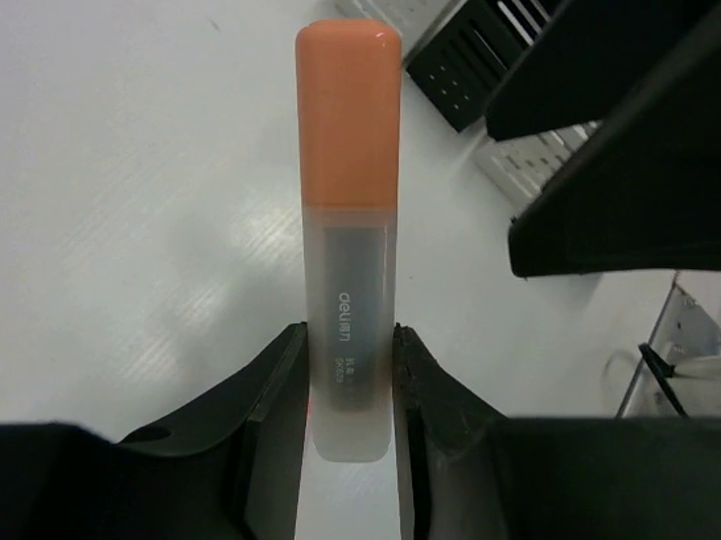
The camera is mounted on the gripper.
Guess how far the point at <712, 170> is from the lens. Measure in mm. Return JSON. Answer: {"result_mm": 90}
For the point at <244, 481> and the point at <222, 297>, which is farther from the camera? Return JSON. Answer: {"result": "point at <222, 297>"}
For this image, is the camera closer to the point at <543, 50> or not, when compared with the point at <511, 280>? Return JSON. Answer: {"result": true}
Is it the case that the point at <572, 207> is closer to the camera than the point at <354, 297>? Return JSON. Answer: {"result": true}
